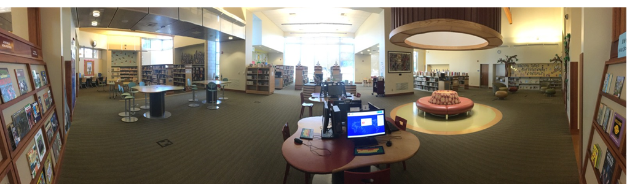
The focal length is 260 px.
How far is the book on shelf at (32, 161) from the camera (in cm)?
204.9
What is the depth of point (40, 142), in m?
2.328
